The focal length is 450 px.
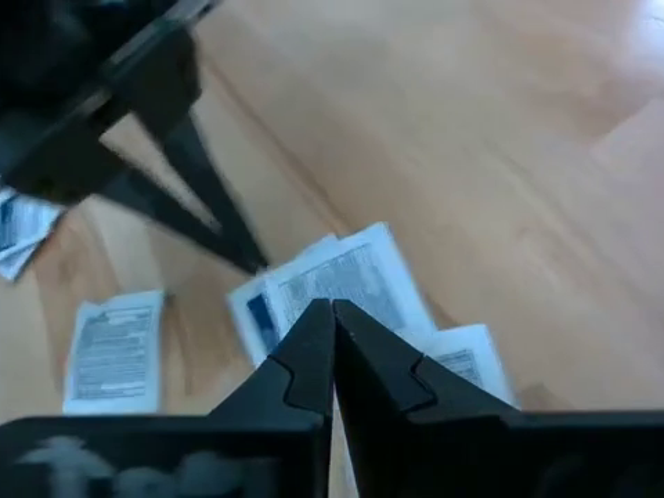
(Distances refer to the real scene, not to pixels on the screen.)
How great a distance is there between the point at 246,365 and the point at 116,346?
2.49 inches

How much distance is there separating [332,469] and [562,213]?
110mm

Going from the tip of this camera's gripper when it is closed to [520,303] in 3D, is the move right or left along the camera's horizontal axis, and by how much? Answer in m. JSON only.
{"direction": "right", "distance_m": 0.056}

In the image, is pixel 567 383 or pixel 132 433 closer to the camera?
pixel 132 433

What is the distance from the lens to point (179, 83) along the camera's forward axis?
0.136m

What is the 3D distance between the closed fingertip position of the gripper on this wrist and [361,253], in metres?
0.062

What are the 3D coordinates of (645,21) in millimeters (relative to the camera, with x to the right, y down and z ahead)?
(117, -85, 177)

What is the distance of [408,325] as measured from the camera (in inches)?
5.95

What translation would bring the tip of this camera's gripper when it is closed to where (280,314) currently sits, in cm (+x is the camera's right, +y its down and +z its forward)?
(-2.1, 0.6, 5.7)

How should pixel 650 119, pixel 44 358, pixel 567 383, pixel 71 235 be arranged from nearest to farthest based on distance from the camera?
pixel 567 383, pixel 650 119, pixel 44 358, pixel 71 235

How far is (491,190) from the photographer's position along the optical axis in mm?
165

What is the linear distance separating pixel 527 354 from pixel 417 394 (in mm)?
85

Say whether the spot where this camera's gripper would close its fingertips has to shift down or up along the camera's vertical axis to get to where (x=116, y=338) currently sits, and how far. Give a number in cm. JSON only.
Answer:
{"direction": "down", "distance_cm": 2.0}

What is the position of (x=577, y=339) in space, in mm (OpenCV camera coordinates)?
(70, 26, 135)

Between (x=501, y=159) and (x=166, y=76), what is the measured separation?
119mm

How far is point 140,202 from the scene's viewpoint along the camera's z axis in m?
0.140

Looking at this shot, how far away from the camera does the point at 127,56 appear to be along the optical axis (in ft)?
0.430

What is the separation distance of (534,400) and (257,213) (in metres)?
0.123

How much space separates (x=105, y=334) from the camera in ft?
0.617

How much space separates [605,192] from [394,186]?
6.9cm

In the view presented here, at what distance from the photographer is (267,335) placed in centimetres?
16.5

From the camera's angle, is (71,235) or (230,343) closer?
(230,343)

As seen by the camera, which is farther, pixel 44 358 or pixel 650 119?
pixel 44 358

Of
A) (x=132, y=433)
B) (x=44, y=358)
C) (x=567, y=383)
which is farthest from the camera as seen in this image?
(x=44, y=358)

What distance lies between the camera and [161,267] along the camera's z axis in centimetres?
19.7

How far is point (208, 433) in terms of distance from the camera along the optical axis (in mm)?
34

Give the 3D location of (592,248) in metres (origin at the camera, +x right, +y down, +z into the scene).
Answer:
(0.080, 0.000, 0.145)
